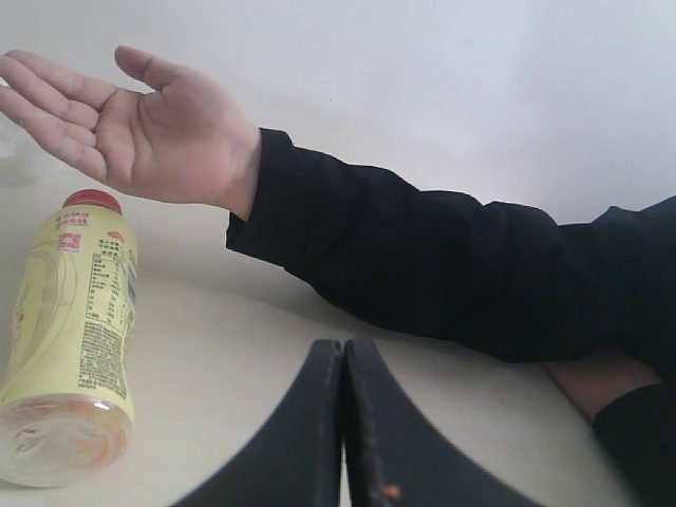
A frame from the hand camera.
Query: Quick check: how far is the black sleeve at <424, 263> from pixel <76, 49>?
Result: about 19.0 inches
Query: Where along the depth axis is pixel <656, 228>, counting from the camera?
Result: about 16.2 inches
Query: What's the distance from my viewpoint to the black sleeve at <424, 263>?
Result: about 15.0 inches
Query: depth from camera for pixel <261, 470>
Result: about 2.7 inches
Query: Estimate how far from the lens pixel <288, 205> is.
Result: about 13.8 inches
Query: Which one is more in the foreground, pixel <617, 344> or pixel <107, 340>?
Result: pixel <107, 340>
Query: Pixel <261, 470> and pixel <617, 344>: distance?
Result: about 16.7 inches
